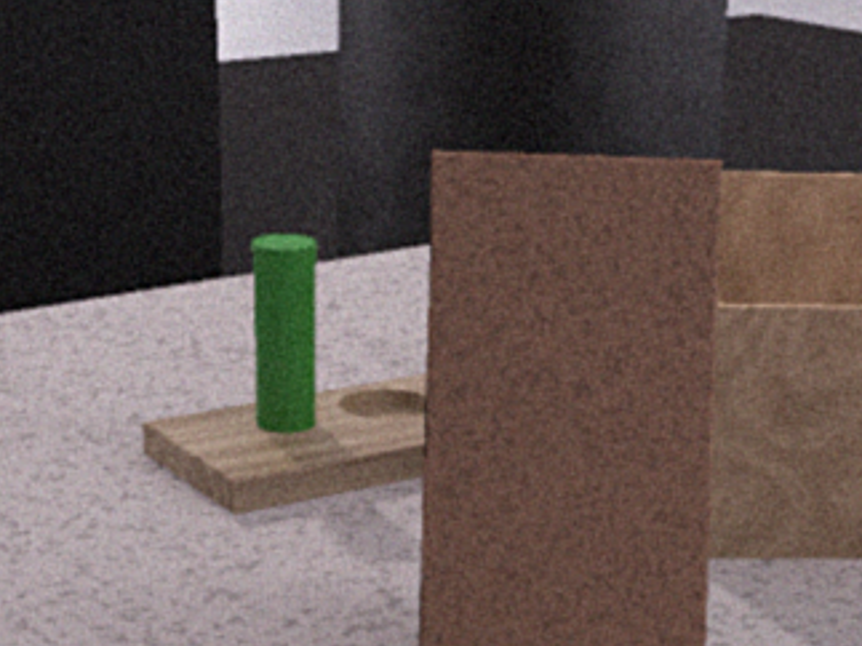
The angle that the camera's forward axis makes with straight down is 74 deg.
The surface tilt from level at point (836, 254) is 90 deg.
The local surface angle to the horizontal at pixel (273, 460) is 2 deg.
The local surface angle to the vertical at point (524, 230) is 18 deg.
